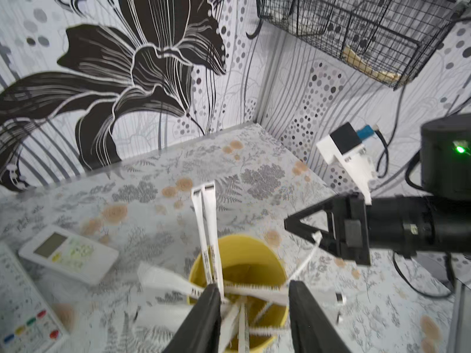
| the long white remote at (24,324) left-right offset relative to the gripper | 293 mm to the left |
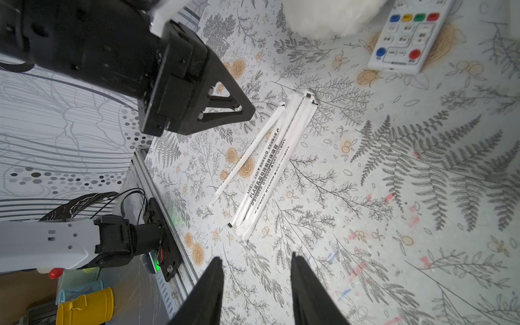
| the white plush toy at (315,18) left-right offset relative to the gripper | 61 mm to the right |
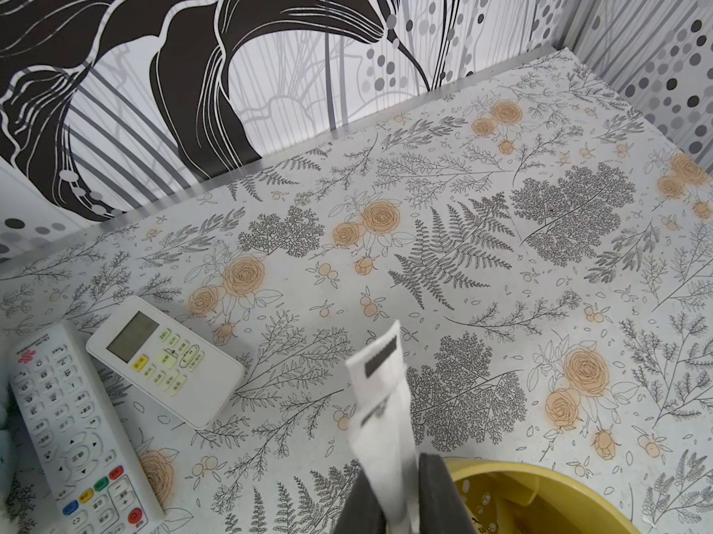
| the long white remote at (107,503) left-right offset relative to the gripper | 202 mm to the left |
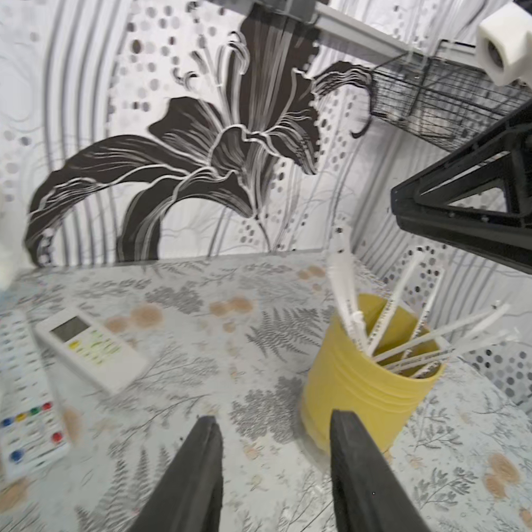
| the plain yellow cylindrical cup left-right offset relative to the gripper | 72 mm to the right |
